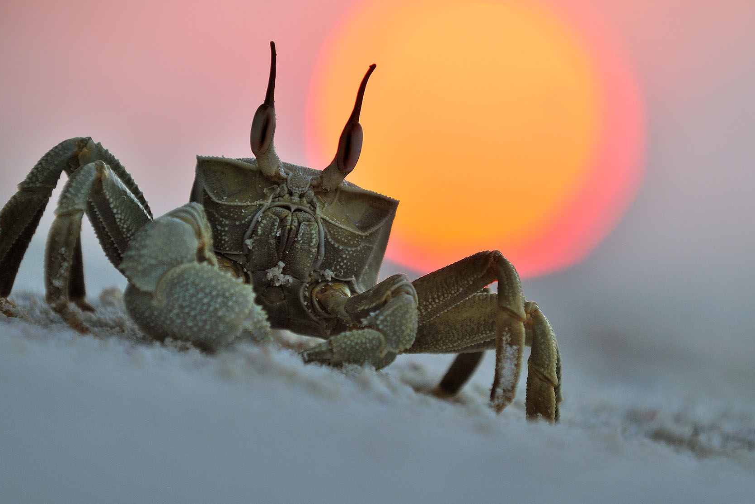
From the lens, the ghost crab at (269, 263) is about 18.7 centimeters away.
